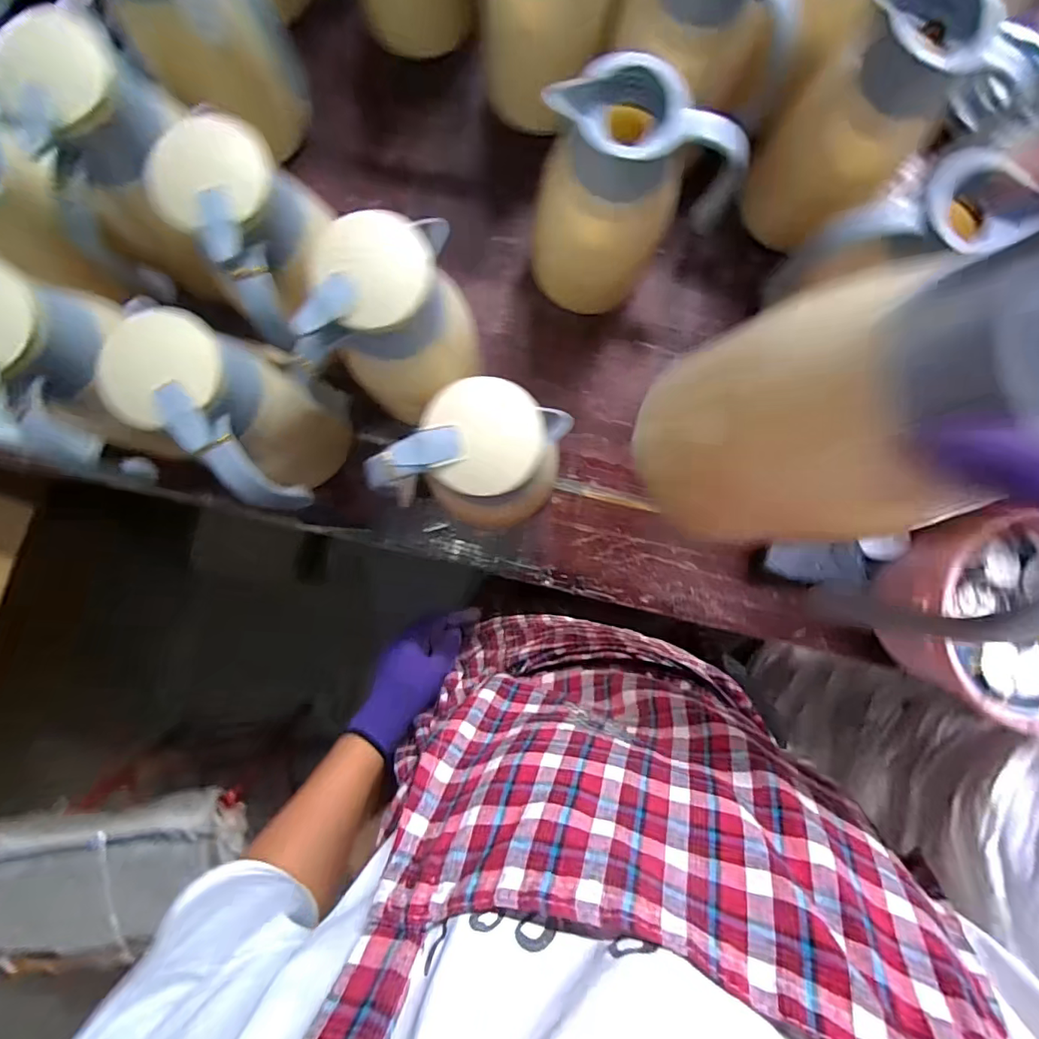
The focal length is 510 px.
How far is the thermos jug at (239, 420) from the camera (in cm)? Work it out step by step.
Opposite edges: (104, 337), (336, 474)
True size ≈ 25.8 cm
Size in the image = √((336 - 104)² + (474 - 337)²) = 269 px
Depth = focal length · true size / size in the image = 510 · 25.8 / 269 = 48.9 cm
